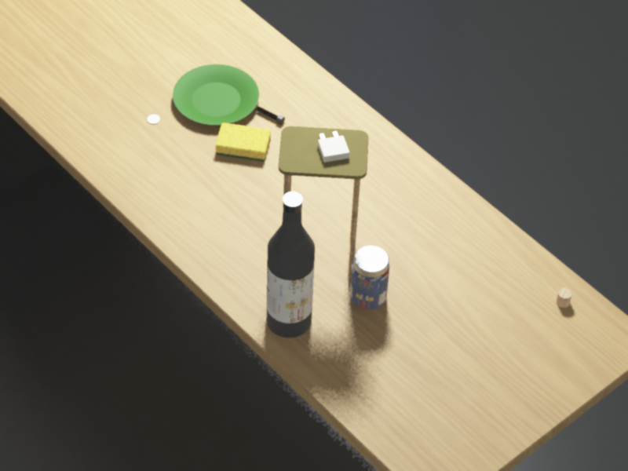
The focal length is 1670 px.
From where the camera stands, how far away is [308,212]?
2944 mm

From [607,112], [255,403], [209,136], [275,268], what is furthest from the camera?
[607,112]

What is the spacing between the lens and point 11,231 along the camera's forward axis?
12.151 ft

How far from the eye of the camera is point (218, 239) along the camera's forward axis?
114.06 inches

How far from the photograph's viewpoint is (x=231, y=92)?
3.129 meters

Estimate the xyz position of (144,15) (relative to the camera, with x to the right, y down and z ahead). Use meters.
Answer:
(-0.331, -0.431, 3.267)

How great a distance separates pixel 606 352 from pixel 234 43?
96.7cm

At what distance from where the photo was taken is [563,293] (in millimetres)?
2808

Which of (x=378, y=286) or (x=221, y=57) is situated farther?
(x=221, y=57)

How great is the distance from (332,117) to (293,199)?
570 millimetres

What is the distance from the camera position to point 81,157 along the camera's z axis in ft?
9.888

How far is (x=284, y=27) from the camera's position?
13.670 feet

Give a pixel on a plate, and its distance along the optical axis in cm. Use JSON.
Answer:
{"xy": [216, 94], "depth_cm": 312.3}

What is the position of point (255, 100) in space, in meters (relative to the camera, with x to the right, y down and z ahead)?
(-0.108, -0.251, 3.099)

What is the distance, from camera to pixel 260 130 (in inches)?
119.44

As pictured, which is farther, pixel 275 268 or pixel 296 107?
pixel 296 107

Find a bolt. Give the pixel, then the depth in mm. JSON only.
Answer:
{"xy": [274, 116], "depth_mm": 3080}

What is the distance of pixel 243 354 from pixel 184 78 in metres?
0.666

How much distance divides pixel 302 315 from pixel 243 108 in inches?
20.78
